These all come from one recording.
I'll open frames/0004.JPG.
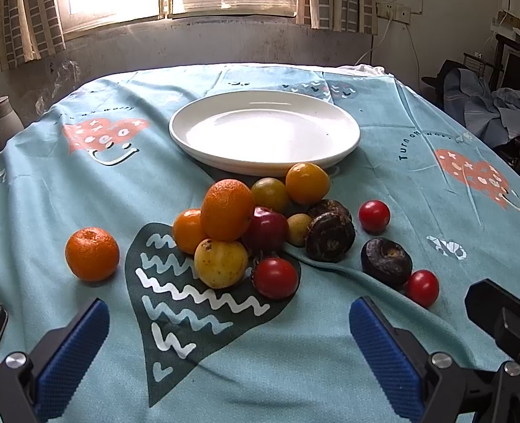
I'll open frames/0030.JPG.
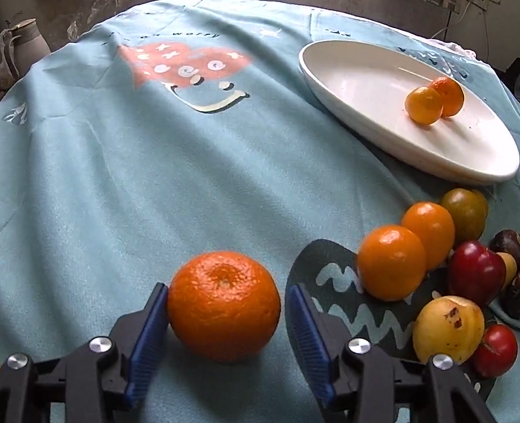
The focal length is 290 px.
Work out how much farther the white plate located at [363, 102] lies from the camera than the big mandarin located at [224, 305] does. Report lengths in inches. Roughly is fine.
7 inches.
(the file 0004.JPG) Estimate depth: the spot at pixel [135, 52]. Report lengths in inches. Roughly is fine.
41 inches.
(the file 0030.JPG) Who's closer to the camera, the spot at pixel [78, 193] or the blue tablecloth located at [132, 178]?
The spot at pixel [78, 193].
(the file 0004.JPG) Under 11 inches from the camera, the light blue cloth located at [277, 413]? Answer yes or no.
Yes.
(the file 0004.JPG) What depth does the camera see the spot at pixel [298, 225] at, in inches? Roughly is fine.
10 inches.
